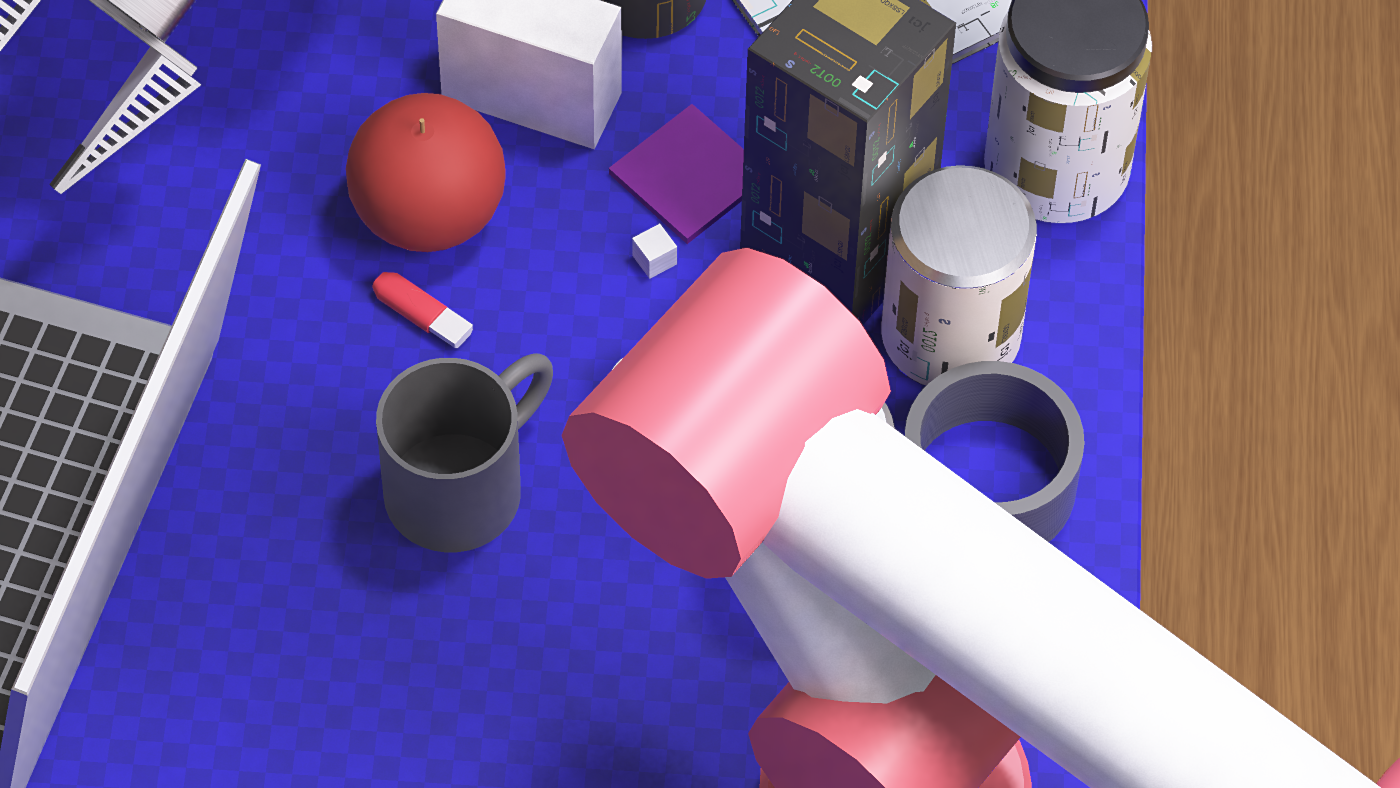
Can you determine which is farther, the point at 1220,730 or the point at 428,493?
the point at 428,493

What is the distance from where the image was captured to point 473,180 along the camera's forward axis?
7.504 feet

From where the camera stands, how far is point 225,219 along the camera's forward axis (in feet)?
6.95

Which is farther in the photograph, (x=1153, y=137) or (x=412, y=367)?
(x=1153, y=137)

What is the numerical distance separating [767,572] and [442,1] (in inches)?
18.95

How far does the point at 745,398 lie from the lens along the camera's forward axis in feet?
6.31

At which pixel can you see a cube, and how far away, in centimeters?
[654, 251], 232.1 centimeters

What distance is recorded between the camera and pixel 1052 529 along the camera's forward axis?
88.33 inches

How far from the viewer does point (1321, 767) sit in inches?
77.82

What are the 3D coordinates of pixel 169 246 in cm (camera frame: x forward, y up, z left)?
(233.9, 7.9, 28.3)

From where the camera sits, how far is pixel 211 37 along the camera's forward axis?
2409 mm

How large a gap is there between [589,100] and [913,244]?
0.22 metres

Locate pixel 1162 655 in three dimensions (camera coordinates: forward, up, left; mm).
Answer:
(1966, -117, -208)

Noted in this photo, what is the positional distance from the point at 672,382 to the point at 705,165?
1.499 ft

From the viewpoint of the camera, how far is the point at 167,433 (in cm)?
220.3

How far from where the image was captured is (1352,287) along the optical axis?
122.03 inches

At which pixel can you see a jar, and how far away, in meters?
(1068,102), 2.252 meters

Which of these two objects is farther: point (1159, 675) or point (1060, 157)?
point (1060, 157)

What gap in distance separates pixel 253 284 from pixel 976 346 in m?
0.39
